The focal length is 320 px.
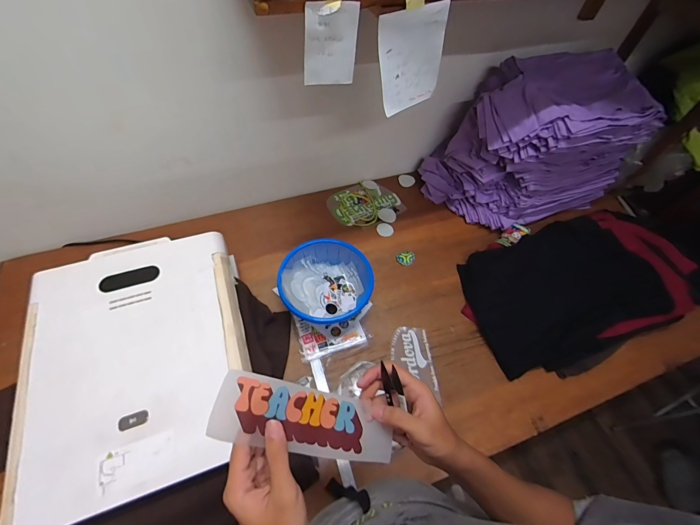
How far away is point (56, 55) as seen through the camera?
809mm

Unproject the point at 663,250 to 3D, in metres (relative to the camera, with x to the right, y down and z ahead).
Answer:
(0.926, -0.034, 0.937)

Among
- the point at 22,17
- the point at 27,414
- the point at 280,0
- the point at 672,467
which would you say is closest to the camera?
the point at 280,0

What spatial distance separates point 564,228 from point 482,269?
33.7cm

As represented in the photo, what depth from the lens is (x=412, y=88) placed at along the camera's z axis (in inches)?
21.73

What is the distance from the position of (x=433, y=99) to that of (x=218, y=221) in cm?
84.0

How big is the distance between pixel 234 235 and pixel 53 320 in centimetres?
50.3

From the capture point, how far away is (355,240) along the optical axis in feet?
3.337

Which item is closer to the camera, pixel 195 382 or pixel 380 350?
pixel 195 382

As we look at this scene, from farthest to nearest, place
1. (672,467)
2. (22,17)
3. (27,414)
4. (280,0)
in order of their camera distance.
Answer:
(672,467), (22,17), (27,414), (280,0)

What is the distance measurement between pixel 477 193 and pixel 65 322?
3.641 feet

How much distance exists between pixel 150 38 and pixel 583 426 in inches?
87.03

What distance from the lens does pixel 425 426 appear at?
13.27 inches

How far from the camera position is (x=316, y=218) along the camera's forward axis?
106.9 cm

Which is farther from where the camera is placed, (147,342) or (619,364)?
(619,364)

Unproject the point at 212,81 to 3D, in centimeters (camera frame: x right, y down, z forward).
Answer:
(-39.8, -52.3, 91.5)

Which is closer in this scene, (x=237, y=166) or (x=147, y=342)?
(x=147, y=342)

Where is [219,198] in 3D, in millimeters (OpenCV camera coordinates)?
(-455, -223, 1107)

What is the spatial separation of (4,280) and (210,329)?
27.95 inches

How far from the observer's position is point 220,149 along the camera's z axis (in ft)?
3.361

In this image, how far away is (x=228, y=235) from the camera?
1047mm

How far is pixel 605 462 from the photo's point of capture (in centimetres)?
138.7

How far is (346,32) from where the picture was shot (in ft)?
1.489
